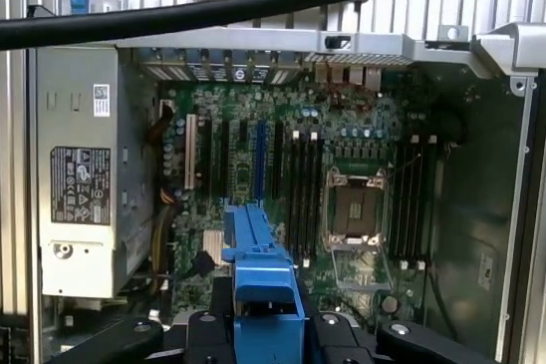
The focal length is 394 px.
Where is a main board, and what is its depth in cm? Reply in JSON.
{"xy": [349, 178], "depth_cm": 46.3}
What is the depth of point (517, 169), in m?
0.313
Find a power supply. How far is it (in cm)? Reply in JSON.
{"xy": [81, 196], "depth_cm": 32.5}
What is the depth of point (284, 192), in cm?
46.9
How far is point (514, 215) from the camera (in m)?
0.317
